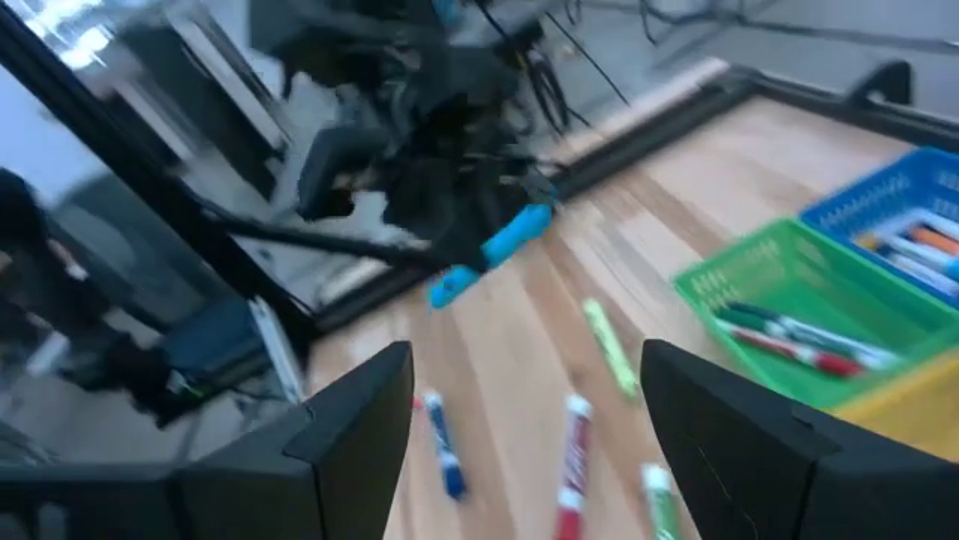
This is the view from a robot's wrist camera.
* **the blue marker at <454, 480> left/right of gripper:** Left
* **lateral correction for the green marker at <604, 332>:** Right
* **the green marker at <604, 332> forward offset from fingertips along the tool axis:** 31.0 cm
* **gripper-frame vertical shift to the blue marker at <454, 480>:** Down by 25.5 cm
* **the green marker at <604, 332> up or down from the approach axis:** Down
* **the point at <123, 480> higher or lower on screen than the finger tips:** Lower
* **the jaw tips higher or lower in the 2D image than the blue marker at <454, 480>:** Higher
